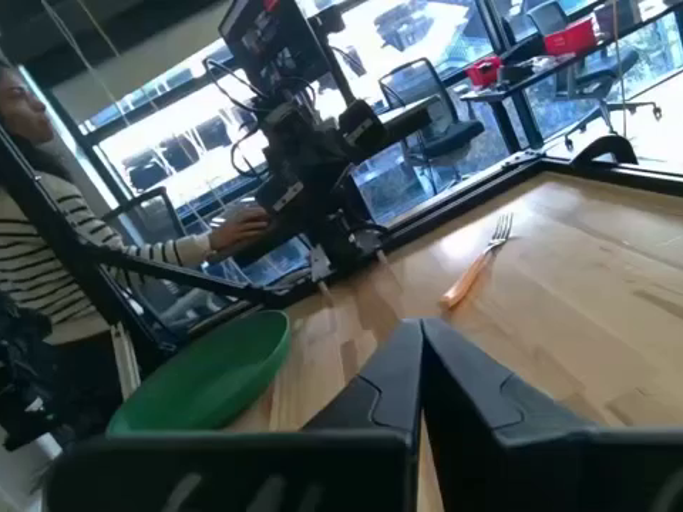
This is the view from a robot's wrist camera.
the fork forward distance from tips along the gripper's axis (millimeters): 374
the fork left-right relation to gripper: right
